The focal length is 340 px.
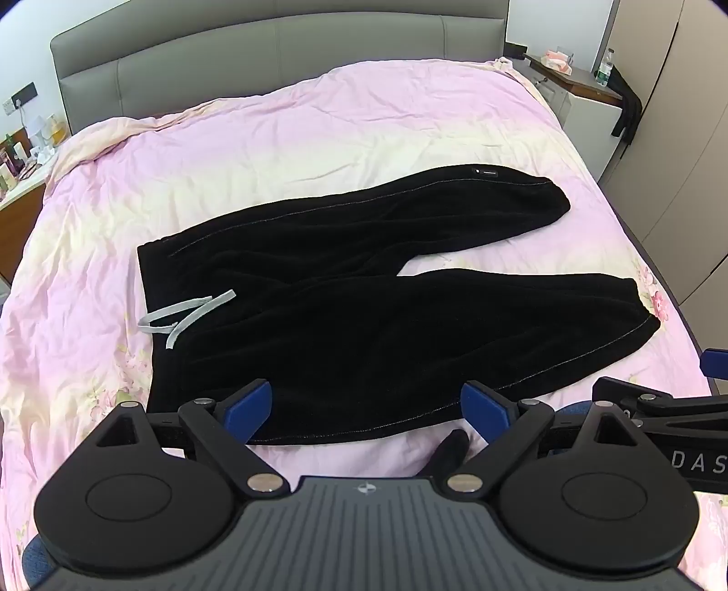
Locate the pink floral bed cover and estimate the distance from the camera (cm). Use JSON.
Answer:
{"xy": [319, 137], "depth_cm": 78.0}

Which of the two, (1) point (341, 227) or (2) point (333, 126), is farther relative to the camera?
(2) point (333, 126)

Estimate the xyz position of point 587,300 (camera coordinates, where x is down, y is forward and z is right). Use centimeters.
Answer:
(-0.9, 52.3, 39.5)

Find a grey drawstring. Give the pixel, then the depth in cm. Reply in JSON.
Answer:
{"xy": [187, 314], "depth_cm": 48.5}

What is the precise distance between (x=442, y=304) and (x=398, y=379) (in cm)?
13.3

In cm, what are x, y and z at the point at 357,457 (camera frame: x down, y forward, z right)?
(19.0, 40.1, -1.1)

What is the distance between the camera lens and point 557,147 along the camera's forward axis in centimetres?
80.3

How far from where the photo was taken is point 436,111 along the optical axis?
83.1 centimetres

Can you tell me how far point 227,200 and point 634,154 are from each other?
2057 mm

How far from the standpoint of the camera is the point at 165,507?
0.048m

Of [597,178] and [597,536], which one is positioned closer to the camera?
[597,536]

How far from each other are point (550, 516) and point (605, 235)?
31.61 inches

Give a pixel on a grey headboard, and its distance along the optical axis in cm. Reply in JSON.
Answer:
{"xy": [273, 50], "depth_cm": 92.3}

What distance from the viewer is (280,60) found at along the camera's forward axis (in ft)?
3.115

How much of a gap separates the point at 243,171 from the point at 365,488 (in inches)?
30.36

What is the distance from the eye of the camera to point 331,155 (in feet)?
2.424

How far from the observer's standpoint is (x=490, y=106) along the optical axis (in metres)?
0.849

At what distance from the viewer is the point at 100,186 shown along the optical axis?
0.670m

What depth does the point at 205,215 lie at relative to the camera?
0.617 metres

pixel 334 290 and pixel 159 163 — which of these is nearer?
pixel 334 290
